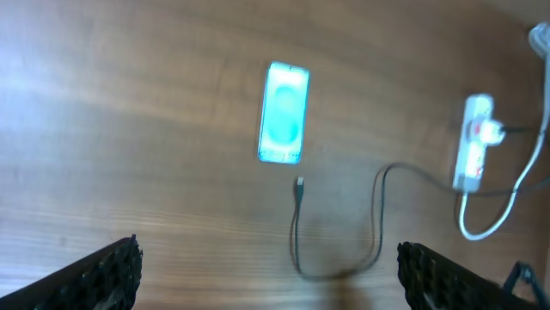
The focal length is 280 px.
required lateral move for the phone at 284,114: right
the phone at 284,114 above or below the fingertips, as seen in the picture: above
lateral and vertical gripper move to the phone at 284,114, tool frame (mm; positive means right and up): [13, -60]
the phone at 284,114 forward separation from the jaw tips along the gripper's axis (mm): 346
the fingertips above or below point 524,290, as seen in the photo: above
